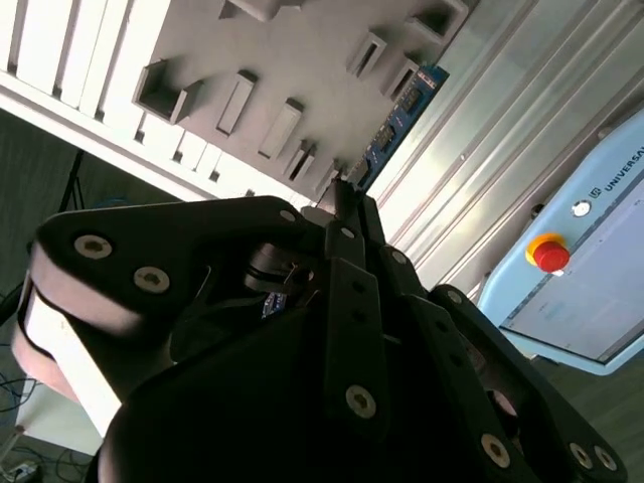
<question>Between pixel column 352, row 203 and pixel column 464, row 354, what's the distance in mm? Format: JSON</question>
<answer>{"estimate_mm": 80}</answer>
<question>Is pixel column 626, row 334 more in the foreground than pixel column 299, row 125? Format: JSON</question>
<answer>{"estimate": false}</answer>
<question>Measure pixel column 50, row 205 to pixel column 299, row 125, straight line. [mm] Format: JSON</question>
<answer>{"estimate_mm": 1363}</answer>
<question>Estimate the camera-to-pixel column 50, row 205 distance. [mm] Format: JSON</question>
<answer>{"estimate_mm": 1372}</answer>
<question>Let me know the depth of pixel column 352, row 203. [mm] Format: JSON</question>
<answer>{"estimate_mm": 156}</answer>
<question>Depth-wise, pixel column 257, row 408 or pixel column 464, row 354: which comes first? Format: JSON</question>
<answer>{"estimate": "pixel column 257, row 408"}</answer>
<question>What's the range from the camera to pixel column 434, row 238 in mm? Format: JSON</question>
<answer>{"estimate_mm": 430}</answer>
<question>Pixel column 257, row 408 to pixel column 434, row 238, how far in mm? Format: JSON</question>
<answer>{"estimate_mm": 390}</answer>
